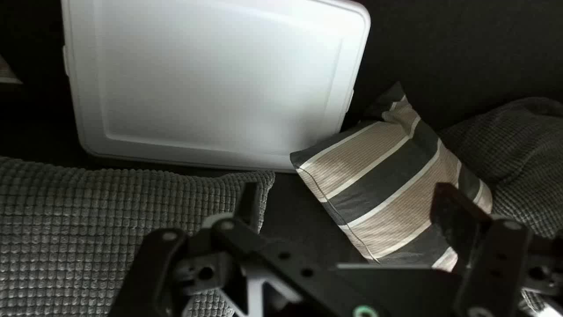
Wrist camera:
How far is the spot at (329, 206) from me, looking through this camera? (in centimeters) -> approx. 72.3 centimeters
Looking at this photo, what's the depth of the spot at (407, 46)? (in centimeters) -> approx. 81.9 centimeters
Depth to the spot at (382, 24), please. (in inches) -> approx. 30.5 inches
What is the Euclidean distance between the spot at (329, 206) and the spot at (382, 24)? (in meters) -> approx. 0.452 meters
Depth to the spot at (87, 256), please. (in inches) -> approx. 17.3 inches
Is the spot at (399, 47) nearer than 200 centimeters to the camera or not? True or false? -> true
